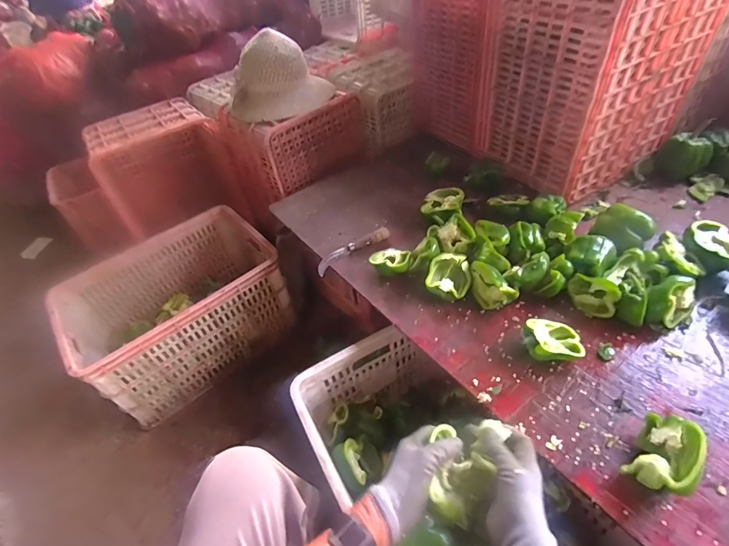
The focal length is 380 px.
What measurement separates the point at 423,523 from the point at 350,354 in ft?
1.035

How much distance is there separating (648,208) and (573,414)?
1.952ft

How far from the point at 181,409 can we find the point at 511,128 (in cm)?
124.9

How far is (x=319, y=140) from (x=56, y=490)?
1374 mm

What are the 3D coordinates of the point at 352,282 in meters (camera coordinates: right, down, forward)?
(-0.026, 0.021, 0.827)

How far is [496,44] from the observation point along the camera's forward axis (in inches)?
36.24

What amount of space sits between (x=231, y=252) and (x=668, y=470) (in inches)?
60.32

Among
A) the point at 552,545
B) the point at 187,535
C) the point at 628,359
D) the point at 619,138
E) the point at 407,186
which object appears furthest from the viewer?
the point at 407,186

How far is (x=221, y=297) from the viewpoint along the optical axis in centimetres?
104.2

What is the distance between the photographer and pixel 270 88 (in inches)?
50.88

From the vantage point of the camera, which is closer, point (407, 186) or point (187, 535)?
point (187, 535)

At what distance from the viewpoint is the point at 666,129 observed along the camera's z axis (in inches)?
37.18

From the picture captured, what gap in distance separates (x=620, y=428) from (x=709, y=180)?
2.413ft

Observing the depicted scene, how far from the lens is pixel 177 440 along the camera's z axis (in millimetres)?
1121

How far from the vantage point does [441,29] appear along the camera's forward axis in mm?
1092

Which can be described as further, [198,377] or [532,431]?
[198,377]

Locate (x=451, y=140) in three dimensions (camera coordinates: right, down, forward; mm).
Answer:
(277, -425, 1210)

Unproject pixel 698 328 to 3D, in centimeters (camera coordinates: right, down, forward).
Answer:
(57.2, 9.4, 64.8)

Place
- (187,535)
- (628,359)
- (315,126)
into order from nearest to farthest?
(187,535) → (628,359) → (315,126)

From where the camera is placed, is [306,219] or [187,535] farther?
[306,219]

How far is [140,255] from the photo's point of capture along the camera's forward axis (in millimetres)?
1415

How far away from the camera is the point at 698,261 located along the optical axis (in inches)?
27.64

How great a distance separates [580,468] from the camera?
1.688 ft
